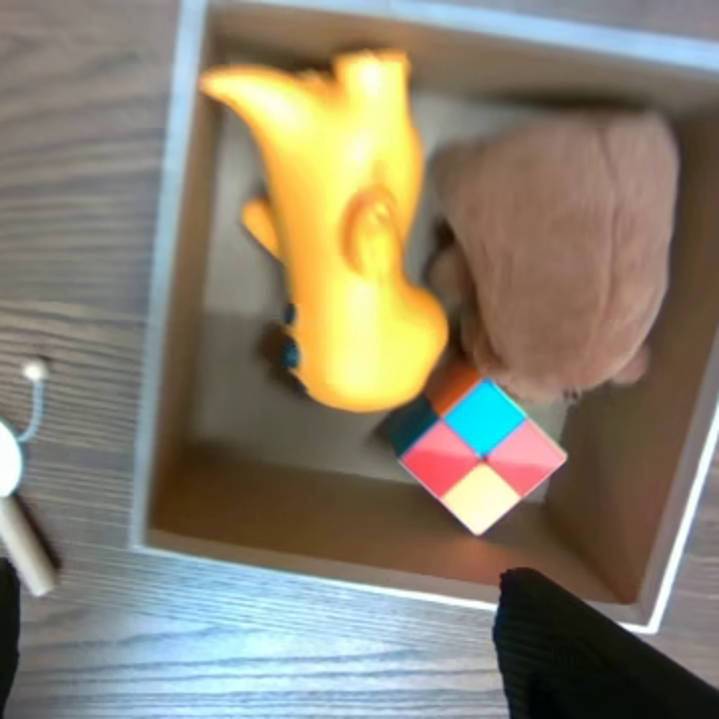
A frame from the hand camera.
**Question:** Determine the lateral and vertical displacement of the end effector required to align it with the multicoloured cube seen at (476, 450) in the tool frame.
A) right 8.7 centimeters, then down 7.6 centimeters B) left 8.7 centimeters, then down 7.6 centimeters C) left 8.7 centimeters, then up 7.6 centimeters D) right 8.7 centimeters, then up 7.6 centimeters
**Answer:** A

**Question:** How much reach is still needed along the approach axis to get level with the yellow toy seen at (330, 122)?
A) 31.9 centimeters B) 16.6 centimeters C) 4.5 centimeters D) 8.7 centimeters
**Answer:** B

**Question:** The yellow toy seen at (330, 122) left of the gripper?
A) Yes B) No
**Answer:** B

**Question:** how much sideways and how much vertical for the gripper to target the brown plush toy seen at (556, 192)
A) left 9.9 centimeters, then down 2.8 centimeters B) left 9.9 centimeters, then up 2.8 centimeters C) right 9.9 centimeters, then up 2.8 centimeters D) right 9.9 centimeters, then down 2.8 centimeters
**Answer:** C

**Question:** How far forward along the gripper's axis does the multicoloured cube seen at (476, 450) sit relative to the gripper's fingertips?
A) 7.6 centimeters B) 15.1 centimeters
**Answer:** B

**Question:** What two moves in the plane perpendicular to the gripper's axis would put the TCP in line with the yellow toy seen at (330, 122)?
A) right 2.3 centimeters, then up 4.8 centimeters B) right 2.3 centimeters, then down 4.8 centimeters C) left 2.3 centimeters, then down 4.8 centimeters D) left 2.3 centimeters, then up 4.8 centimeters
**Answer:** A

